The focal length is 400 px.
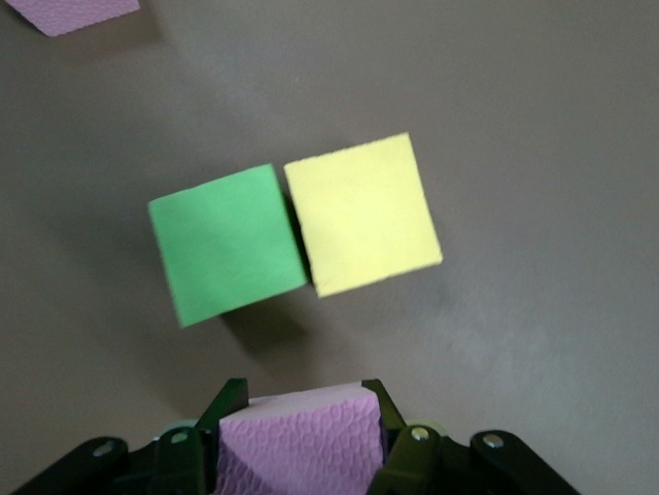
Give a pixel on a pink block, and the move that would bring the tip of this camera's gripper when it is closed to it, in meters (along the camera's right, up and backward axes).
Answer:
[301,443], offset (0.001, -0.002, 0.038)

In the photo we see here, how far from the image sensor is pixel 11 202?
24.0 centimetres

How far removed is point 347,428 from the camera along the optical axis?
12.7cm

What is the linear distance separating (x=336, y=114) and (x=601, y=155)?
0.167 metres

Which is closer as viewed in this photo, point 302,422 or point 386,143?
point 302,422

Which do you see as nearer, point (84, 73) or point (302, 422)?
point (302, 422)

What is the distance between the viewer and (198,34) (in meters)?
0.248

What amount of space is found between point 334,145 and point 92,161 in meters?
0.149

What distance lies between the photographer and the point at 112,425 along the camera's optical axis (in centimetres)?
23.3

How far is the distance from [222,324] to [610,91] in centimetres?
28.0

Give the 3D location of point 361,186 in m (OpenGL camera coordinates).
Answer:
(0.014, 0.029, -0.187)

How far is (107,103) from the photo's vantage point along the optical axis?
245 mm

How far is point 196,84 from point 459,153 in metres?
0.169

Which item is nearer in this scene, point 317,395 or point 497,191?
point 317,395

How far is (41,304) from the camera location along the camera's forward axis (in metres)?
0.236

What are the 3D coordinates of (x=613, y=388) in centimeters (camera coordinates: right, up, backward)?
(16.9, -8.4, -23.8)

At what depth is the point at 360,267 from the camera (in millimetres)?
185

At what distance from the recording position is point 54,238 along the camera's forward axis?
239 millimetres
